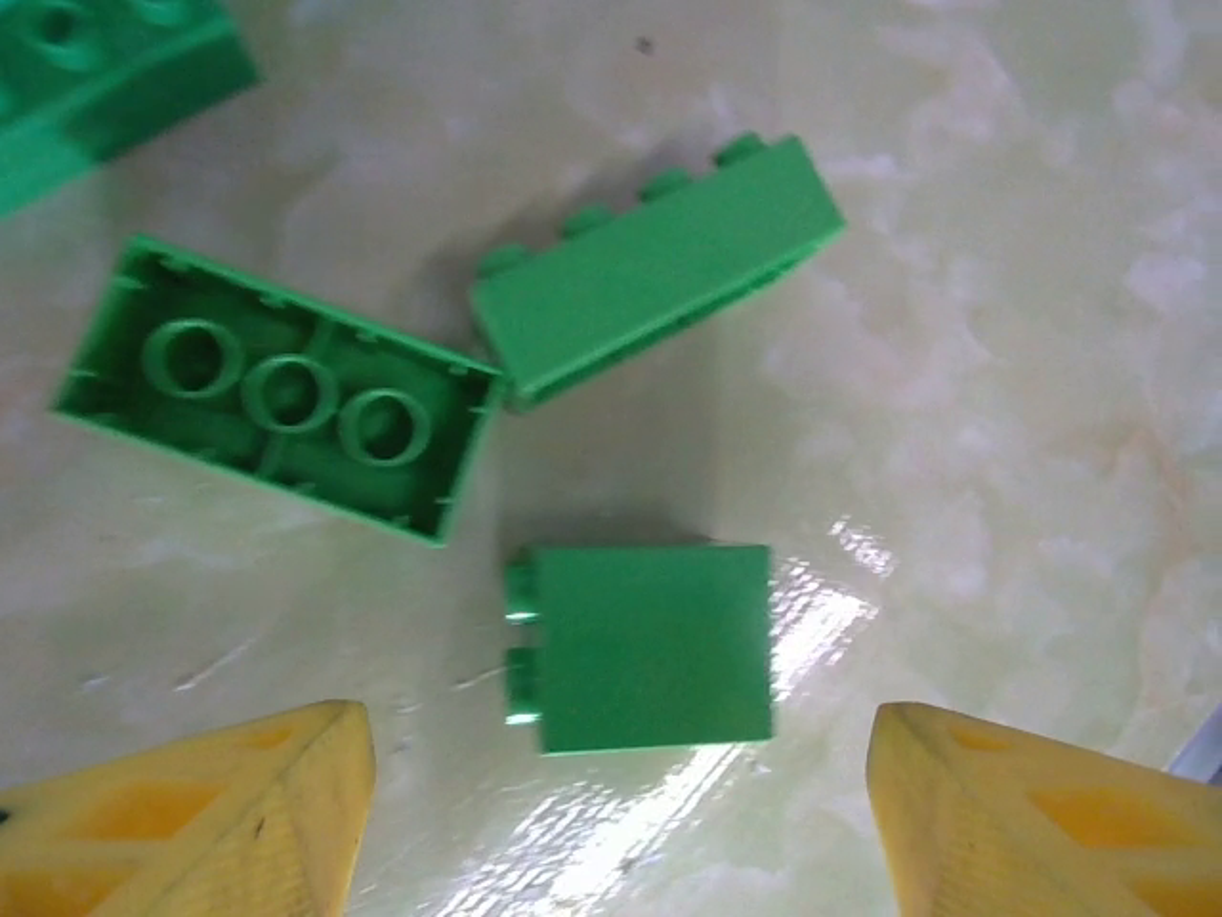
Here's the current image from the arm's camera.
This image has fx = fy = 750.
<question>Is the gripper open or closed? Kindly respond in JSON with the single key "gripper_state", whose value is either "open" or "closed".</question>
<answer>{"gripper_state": "open"}</answer>
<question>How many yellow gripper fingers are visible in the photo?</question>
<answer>Two yellow gripper fingers are visible.</answer>
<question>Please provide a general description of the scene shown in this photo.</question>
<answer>Several green toy building bricks lie on a glossy, pale surface with a marbled pattern. Yellow gripper fingers extend into view from the lower left and lower right corners. A bright reflection of light is visible on the surface near the bottom of the photo.</answer>
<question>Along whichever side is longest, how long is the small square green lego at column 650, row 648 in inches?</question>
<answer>1.8 inches</answer>
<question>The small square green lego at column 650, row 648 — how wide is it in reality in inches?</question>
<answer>1.2 inches</answer>
